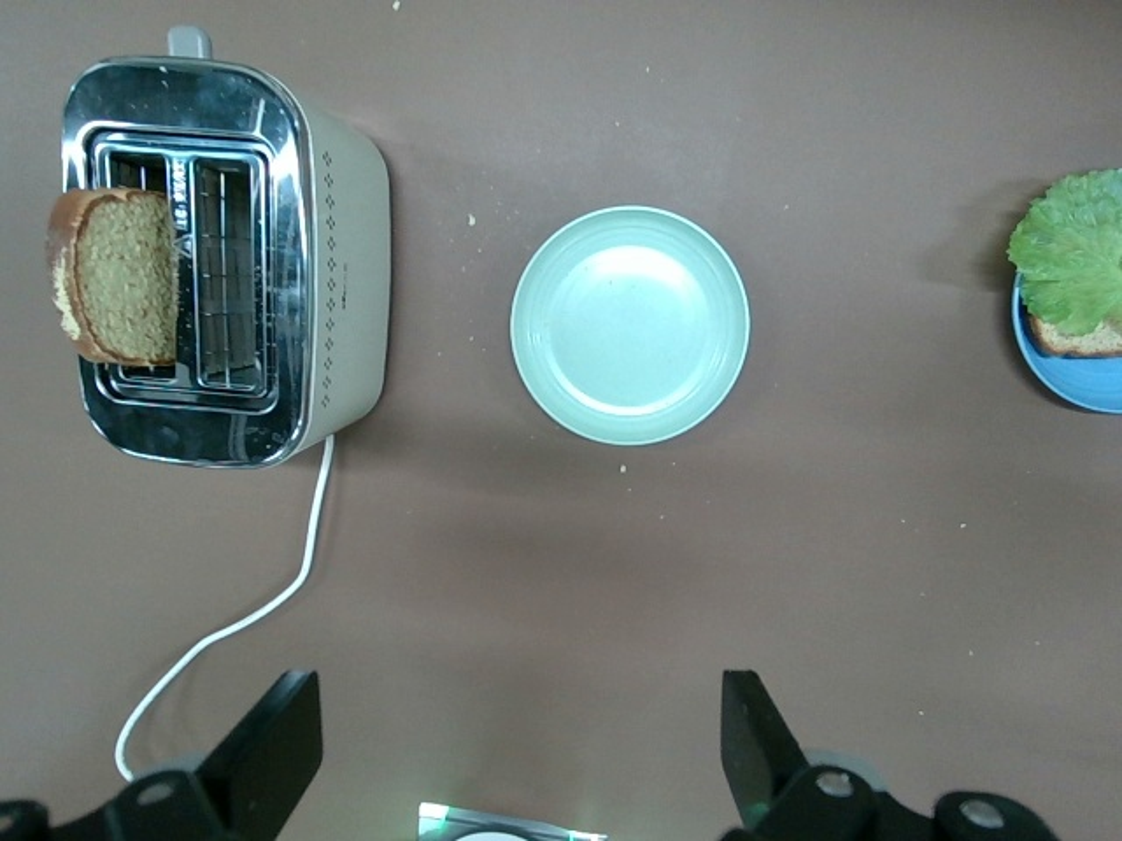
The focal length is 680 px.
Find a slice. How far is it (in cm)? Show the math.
Position in the image: (111, 237)
Edge pixels: (113, 190), (113, 361)
Apparent size = 361 − 190 = 171 px
Real size ≈ 10.0 cm
Depth = focal length × real size / apparent size = 680 × 10.0 / 171 = 39.8 cm
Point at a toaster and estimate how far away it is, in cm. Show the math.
Position in the image: (274, 188)
Edge pixels: (221, 64), (236, 466)
Apparent size = √((236 − 221)² + (466 − 64)²) = 402 px
Real size ≈ 24.3 cm
Depth = focal length × real size / apparent size = 680 × 24.3 / 402 = 41.1 cm
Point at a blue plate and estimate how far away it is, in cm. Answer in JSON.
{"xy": [1089, 384], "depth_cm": 56.8}
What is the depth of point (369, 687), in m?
0.680
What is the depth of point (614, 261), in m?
0.575
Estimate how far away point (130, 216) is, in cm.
40.3
